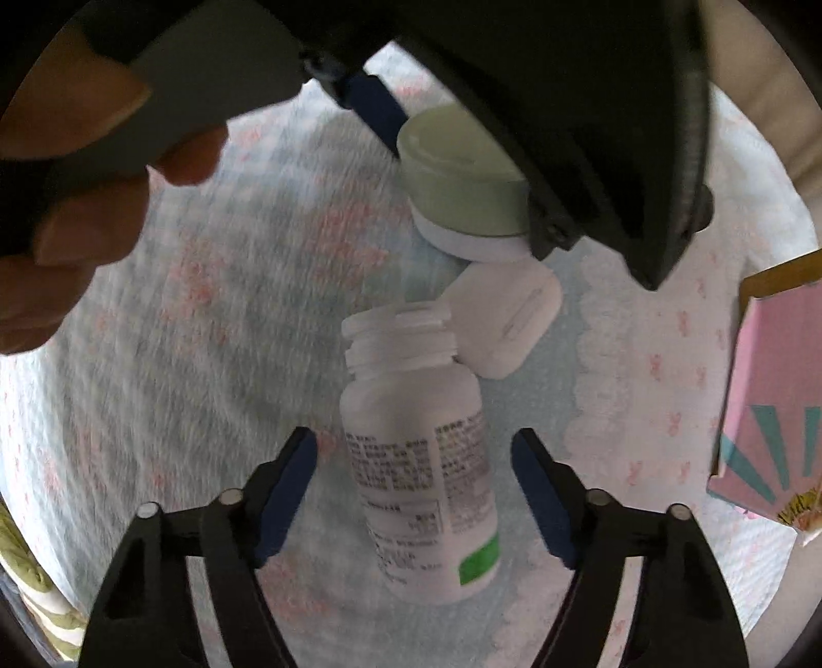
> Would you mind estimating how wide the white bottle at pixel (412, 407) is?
Approx. 4.6 cm
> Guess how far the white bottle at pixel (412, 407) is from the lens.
Approx. 9.4 cm
